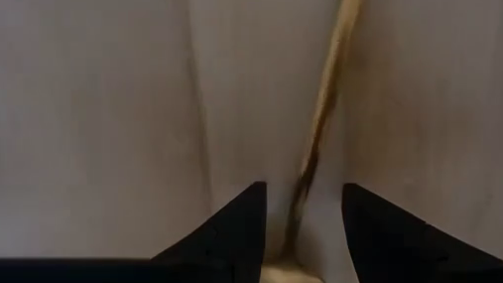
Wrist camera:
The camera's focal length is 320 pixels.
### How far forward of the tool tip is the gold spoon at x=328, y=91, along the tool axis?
0.009 m.

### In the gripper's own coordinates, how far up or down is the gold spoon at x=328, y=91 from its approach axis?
0.035 m up.

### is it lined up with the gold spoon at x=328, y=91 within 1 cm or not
no

